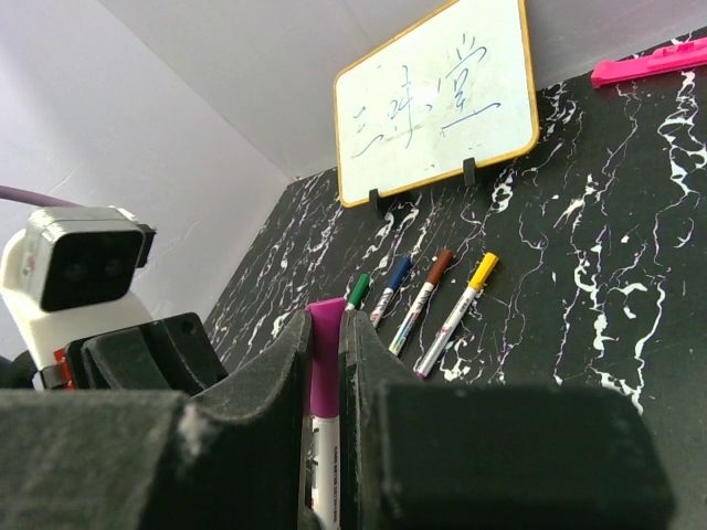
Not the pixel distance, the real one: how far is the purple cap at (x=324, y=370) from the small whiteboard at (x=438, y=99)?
47 centimetres.
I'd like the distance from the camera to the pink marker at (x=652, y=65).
42 centimetres.
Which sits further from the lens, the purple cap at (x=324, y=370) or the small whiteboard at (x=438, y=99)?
The small whiteboard.
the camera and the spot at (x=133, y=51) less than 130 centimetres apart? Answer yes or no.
Yes.
